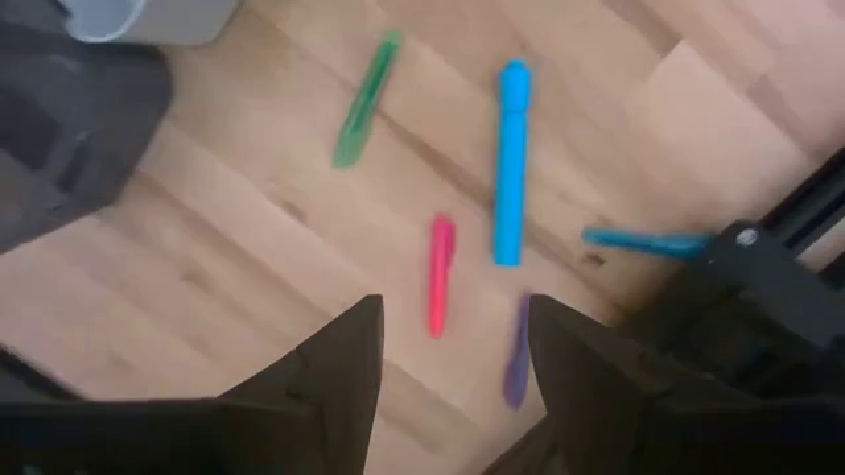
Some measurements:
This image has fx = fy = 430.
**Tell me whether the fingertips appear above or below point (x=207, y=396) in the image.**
Above.

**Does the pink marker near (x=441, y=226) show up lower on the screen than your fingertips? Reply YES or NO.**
NO.

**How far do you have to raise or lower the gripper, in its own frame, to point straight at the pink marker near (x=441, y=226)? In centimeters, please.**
3 cm down.

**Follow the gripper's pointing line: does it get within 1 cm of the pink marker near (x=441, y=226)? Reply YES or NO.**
NO.

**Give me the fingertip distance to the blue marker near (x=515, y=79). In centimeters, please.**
18 cm.

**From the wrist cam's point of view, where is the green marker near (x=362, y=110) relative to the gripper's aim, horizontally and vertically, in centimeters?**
5 cm left / 4 cm up.

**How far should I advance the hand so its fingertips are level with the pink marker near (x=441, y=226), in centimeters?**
17 cm.

